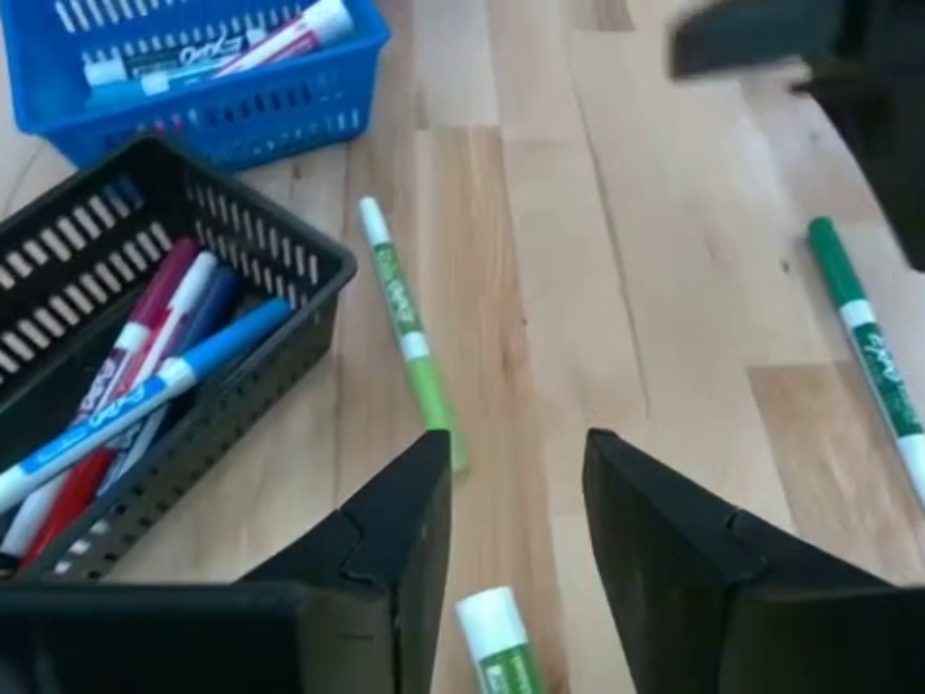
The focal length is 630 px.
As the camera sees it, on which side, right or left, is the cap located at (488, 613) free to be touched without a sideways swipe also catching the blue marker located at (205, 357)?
Right
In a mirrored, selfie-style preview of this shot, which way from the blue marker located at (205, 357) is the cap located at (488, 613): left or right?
Left
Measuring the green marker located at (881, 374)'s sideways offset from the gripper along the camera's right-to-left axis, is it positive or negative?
Negative
